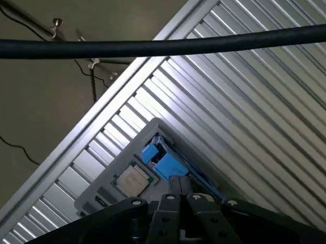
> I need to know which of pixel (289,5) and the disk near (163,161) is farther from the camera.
pixel (289,5)
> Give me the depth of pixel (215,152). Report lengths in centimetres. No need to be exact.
35
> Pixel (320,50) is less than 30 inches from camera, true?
Yes
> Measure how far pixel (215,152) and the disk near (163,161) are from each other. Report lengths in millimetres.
186
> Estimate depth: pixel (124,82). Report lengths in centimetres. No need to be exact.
35
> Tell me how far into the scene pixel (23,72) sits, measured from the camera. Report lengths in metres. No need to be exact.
1.20
